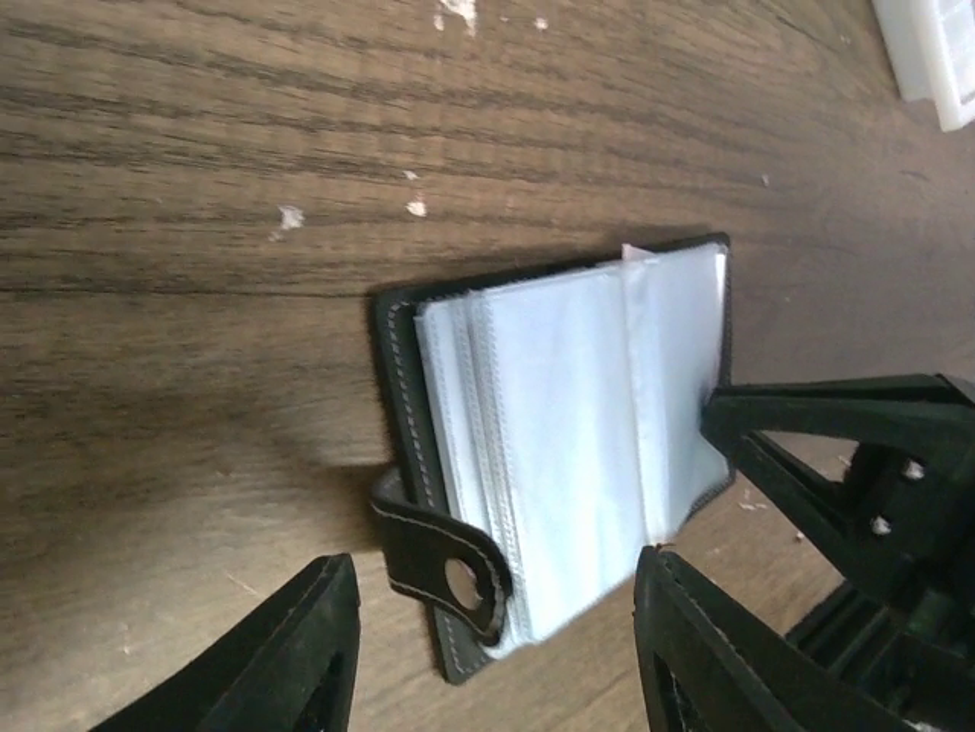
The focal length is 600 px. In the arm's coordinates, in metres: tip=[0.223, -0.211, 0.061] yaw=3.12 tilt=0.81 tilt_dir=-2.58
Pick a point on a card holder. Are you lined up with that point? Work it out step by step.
Card holder: pixel (421, 545)
Where the gripper would land if it went straight down: (337, 519)
Error right in the image ≈ 0.006 m
Error up in the image ≈ -0.001 m
Image right, in the arm's axes = (cos(yaw), sin(yaw)) = (cos(3.12), sin(3.12)) = (-1.000, 0.022)
Image up, in the arm's axes = (-sin(yaw), cos(yaw)) = (-0.022, -1.000)
Move = error right * image right + error up * image up = 0.006 * (-1.000, 0.022) + (-0.001) * (-0.022, -1.000) = (-0.006, 0.001) m
Goal = tip + move = (0.223, -0.211) + (-0.006, 0.001) = (0.217, -0.210) m
Distance to move = sqrt((-0.006)^2 + 0.001^2) = 0.006 m
Lined up (within 0.02 m)? 0.006 < 0.02, so yes
